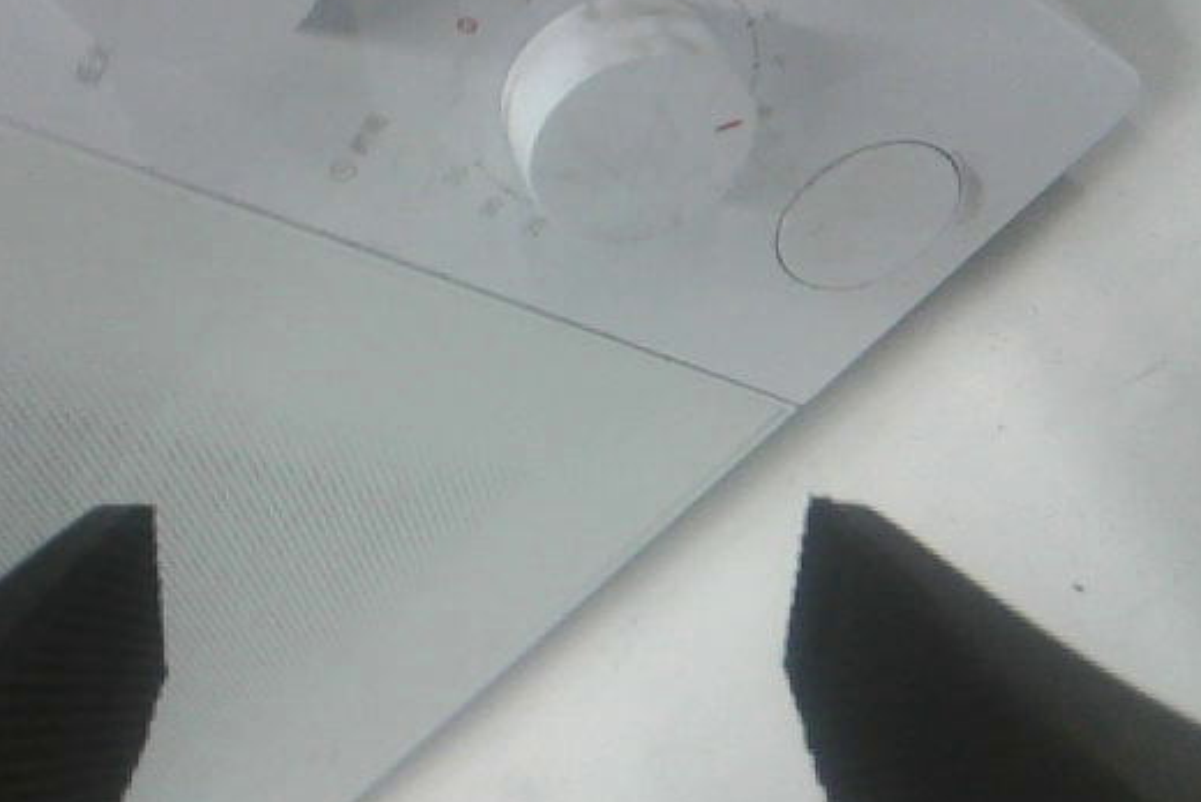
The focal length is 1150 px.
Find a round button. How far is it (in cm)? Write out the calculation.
Location: (869, 216)
Edge pixels: (791, 274), (948, 156)
Size in the image = sqrt((948 - 791)**2 + (274 - 156)**2) = 196 px
Real size ~ 3.5 cm
Depth = focal length * real size / size in the image = 1150 * 3.5 / 196 = 20.5 cm
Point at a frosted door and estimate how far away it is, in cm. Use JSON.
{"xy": [81, 405], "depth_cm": 21.6}
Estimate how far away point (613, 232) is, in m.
0.185
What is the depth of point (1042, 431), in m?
0.225
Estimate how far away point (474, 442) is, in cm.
24.2
